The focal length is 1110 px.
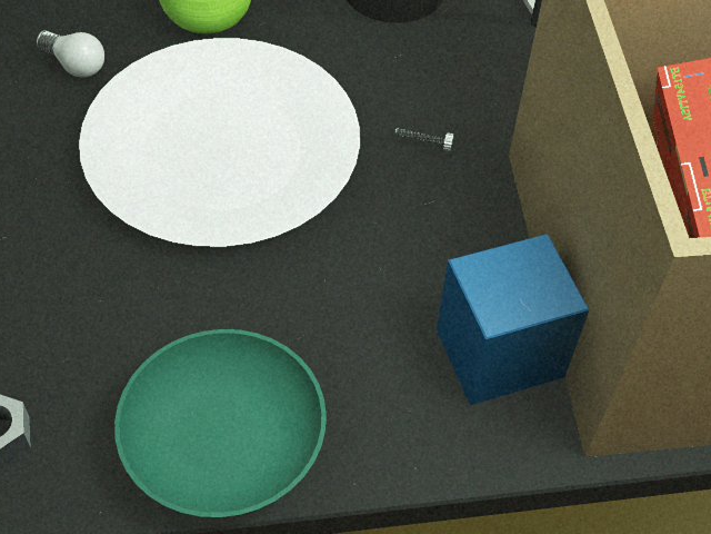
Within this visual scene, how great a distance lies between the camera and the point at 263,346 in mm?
730

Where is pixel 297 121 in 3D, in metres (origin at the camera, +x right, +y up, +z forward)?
(-0.046, 0.115, 0.876)

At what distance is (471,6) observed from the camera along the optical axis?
3.182ft

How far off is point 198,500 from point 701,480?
1.070 feet

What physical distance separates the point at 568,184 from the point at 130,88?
0.366 meters

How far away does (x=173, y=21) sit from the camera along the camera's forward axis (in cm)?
92.0

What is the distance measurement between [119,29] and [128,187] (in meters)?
0.185

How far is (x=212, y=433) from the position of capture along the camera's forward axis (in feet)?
2.353

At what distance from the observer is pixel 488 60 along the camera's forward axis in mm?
931

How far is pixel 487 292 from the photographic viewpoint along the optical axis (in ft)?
2.263

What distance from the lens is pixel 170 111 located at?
880 millimetres

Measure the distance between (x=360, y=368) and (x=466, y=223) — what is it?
150 mm

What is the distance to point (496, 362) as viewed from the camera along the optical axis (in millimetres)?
699

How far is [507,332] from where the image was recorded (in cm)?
67.3

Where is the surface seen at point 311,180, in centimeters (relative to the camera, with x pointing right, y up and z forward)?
(-3.3, 6.5, 83.4)

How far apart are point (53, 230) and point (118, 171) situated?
0.213ft

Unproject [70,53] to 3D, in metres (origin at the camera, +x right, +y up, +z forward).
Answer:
(-0.225, 0.168, 0.877)

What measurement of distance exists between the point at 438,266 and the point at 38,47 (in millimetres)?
375
